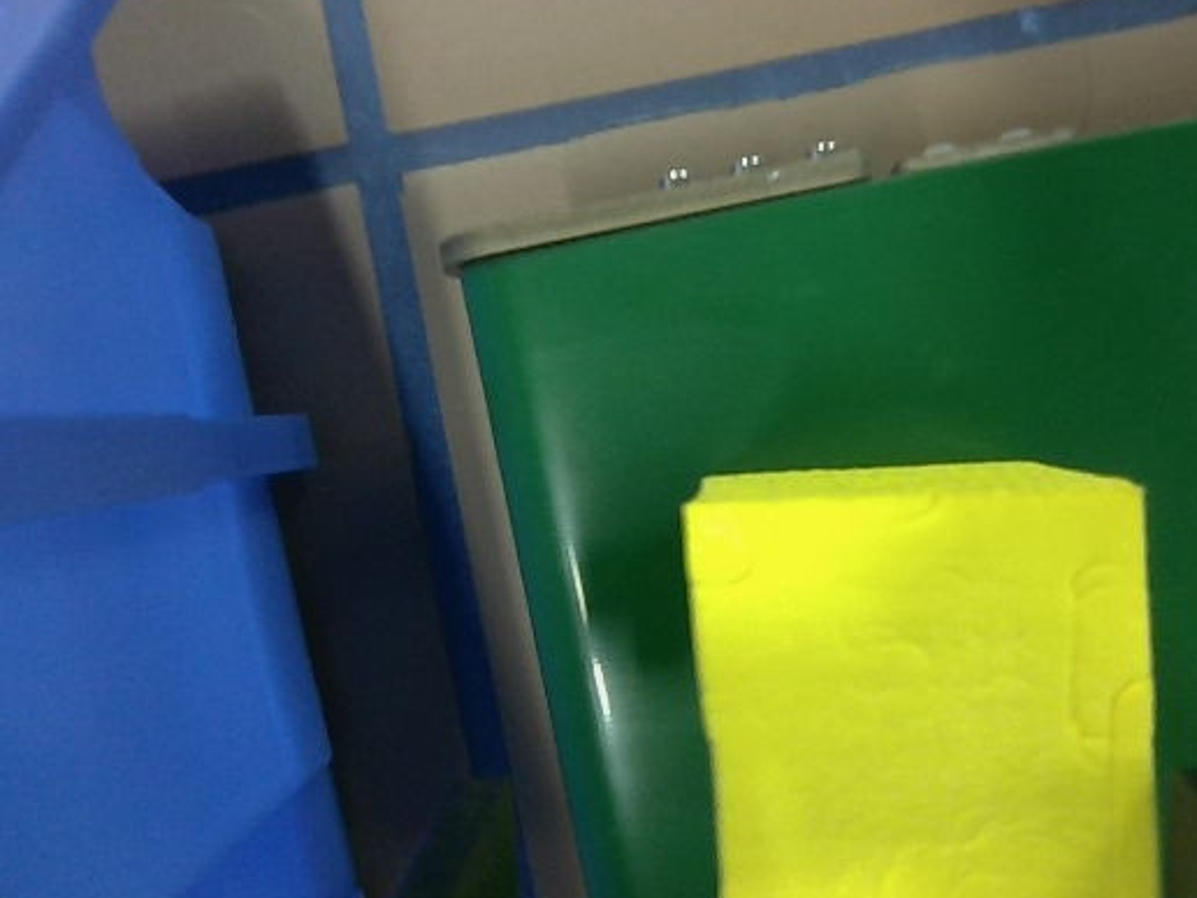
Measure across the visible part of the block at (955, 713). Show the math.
True size: about 6.1 cm
Endpoints: (707, 727), (1154, 703)
Apparent size = sqrt((1154 - 707)^2 + (727 - 703)^2) = 448 px
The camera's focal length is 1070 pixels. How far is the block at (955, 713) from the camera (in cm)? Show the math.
Distance = focal length * true size / apparent size = 1070 * 6.1 / 448 = 14.6 cm
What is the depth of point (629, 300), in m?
0.193
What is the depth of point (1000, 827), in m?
0.147
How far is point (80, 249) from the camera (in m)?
0.193
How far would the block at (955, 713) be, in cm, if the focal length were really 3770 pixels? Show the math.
Distance = focal length * true size / apparent size = 3770 * 6.1 / 448 = 51.3 cm
